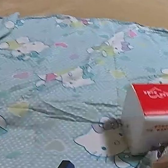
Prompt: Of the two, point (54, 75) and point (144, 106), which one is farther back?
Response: point (54, 75)

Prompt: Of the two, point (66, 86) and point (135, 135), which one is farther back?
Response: point (66, 86)

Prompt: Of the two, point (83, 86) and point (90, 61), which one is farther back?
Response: point (90, 61)

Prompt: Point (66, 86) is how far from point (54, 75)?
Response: 1.7 in

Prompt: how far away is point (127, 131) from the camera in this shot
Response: 10.5 in

